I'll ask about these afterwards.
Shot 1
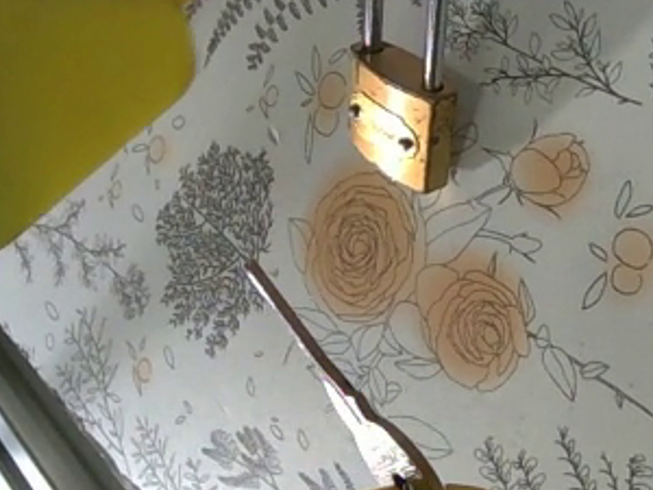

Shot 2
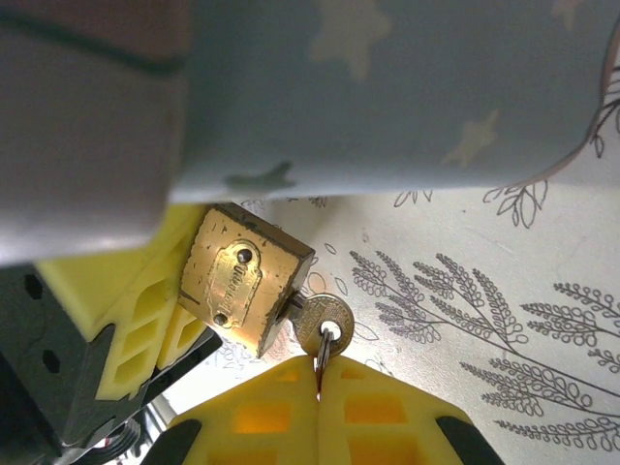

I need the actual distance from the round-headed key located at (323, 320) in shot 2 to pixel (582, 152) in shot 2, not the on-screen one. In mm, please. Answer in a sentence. From the round-headed key located at (323, 320) in shot 2 to pixel (582, 152) in shot 2 it is 61 millimeters.
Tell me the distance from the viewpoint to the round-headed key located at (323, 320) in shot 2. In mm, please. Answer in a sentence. The estimated depth of the round-headed key located at (323, 320) in shot 2 from the camera is 89 millimeters.
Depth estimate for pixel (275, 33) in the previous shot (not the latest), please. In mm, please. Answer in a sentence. The camera is separated from pixel (275, 33) in the previous shot (not the latest) by 248 millimeters.
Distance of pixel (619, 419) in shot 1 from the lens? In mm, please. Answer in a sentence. The estimated depth of pixel (619, 419) in shot 1 from the camera is 165 millimeters.
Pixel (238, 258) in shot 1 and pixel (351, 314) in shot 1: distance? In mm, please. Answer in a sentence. In the real scene, pixel (238, 258) in shot 1 and pixel (351, 314) in shot 1 are separated by 49 millimeters, point to point.
